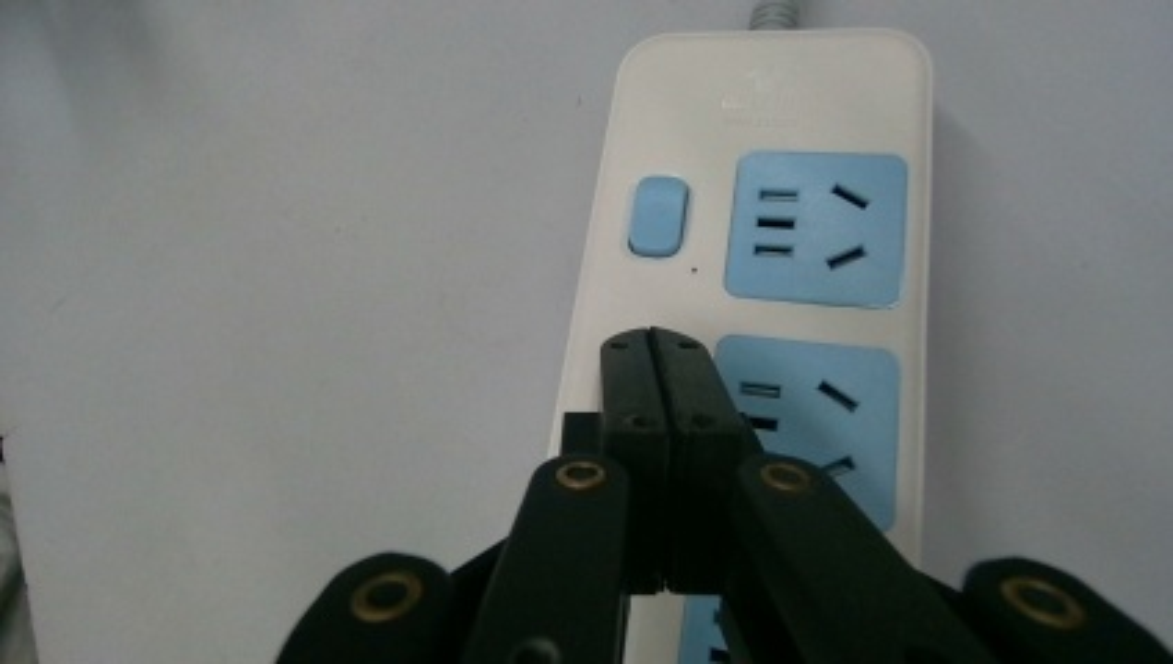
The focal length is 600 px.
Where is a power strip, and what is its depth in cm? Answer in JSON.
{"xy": [776, 278], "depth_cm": 12.2}
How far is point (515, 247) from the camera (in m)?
0.171
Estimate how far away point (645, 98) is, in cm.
14.2
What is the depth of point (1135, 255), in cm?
13.4
